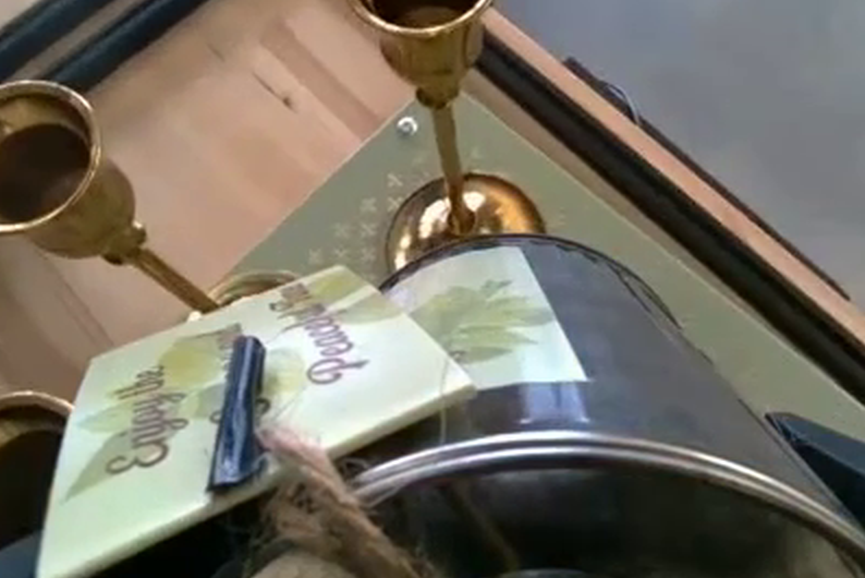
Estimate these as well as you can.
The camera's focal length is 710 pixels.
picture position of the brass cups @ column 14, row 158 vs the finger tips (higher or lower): Higher.
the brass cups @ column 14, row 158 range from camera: 5.6 inches.
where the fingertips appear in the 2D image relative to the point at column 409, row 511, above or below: Above.
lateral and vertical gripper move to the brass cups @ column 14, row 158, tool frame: 4.1 inches to the left, 1.4 inches up.
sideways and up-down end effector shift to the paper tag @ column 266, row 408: 1.2 inches to the left, 0.9 inches up.
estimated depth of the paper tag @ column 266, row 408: 2.8 inches.
